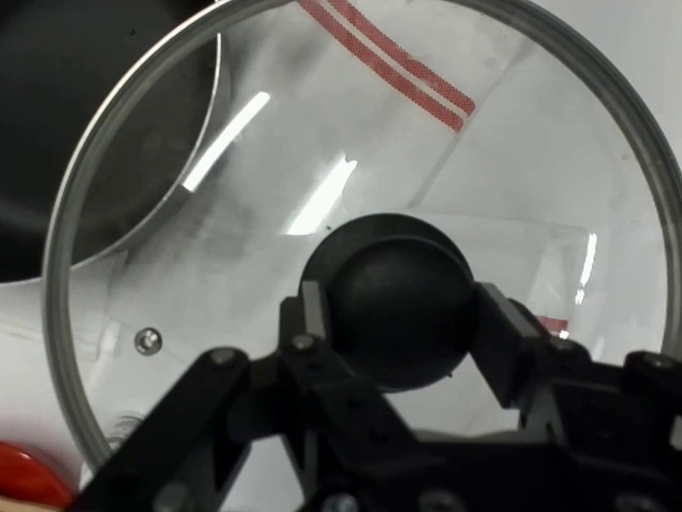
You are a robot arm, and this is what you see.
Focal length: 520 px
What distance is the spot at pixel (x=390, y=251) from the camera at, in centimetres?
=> approx. 16.5 centimetres
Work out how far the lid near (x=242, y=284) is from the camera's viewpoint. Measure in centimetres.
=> approx. 37.5 centimetres
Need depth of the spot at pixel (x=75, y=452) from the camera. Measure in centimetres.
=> approx. 37.6 centimetres
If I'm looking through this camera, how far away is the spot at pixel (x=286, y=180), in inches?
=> approx. 14.6 inches
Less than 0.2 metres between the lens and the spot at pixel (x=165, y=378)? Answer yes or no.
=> no
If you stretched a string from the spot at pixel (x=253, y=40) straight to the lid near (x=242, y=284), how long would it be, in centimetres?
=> approx. 17.1 centimetres
